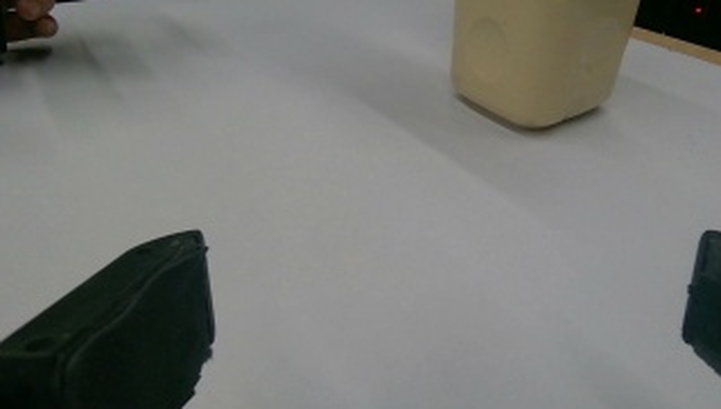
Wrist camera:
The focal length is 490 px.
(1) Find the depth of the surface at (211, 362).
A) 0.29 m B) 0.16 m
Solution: B)
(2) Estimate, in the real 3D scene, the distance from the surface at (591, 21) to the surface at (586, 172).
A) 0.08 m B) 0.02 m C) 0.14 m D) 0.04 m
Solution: A)
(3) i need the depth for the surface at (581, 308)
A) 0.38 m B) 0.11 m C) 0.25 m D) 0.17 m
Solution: D)
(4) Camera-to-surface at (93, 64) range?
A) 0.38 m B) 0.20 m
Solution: A)
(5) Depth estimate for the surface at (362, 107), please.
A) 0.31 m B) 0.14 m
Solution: A)
